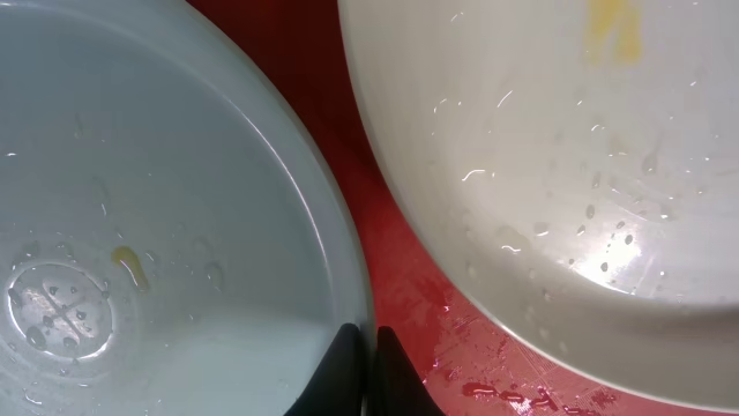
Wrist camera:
camera-to-spot at pixel [670, 27] distance: 8 centimetres
the spot at pixel [626, 287] distance from viewpoint: 10 centimetres
d(the spot at pixel [129, 237], the spot at pixel [626, 287]): 13 centimetres
the spot at pixel [408, 188] distance from the spot at pixel [239, 353]: 7 centimetres
